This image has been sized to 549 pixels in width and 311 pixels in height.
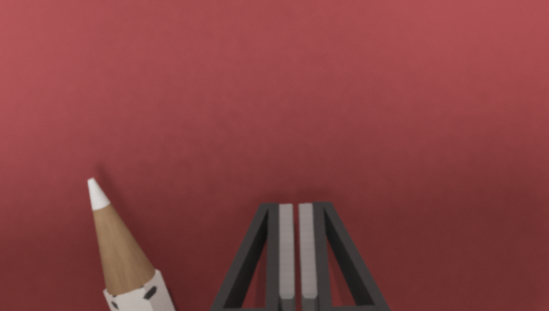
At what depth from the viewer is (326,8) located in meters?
0.097

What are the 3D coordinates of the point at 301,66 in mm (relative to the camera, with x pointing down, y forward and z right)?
(-15, 99, 5)

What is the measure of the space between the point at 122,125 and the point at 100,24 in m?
0.016

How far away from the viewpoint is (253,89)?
9.8cm

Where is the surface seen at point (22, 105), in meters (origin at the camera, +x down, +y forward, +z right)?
(-0.008, 0.094, -0.040)

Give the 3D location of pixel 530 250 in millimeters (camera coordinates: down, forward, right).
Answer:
(18, 113, 49)

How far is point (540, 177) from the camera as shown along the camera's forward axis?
0.109 m

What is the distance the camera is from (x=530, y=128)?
0.107 metres

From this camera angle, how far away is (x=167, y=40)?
0.311 feet

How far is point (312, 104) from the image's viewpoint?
100mm

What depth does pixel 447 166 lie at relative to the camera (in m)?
0.106

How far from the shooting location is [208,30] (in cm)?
9.5

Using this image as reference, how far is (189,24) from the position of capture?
0.310 ft
